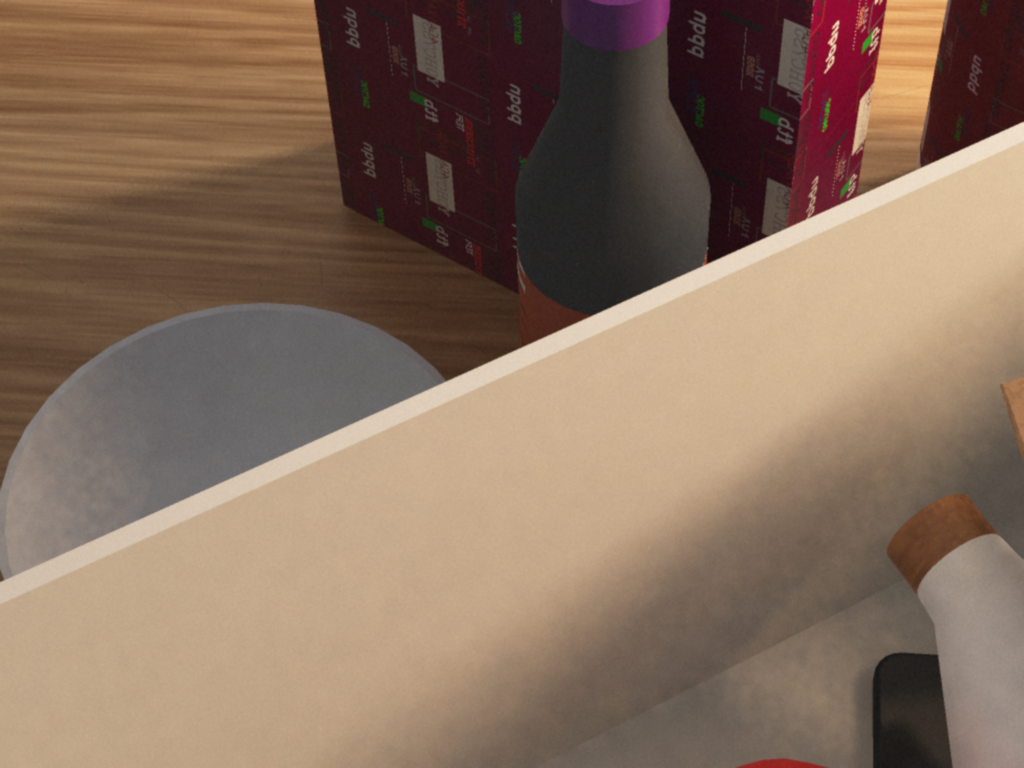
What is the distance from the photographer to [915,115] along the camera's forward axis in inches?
33.06

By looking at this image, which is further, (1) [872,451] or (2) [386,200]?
(2) [386,200]

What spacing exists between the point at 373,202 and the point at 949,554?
0.970 ft

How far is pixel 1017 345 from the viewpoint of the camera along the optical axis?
62.1cm

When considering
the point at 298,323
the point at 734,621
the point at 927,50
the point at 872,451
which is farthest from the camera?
the point at 927,50

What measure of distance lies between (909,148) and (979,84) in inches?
5.07

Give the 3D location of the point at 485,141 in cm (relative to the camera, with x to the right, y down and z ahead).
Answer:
(-0.9, -8.5, 73.1)

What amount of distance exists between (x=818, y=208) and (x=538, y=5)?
0.12 metres

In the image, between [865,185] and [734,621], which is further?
[865,185]

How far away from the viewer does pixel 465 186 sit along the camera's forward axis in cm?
75.9

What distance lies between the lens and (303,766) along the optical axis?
1.945 feet

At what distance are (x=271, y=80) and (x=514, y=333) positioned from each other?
168 mm

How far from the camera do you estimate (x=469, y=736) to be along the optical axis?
0.63 meters

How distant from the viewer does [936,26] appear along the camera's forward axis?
86.9 centimetres

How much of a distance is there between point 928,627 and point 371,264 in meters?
0.26

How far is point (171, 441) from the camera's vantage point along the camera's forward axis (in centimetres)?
74.0

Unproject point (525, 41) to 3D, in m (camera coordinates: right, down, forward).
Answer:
(0.004, -0.112, 0.677)

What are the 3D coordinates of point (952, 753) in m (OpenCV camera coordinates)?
(0.124, 0.104, 0.586)

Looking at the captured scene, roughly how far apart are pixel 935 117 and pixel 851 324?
0.20 meters

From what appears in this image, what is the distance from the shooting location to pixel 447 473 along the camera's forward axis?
51.6cm

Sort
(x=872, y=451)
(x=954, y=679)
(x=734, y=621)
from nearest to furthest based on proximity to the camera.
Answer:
(x=954, y=679)
(x=872, y=451)
(x=734, y=621)

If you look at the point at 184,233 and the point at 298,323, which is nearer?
the point at 298,323

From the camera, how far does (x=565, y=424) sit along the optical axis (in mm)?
527
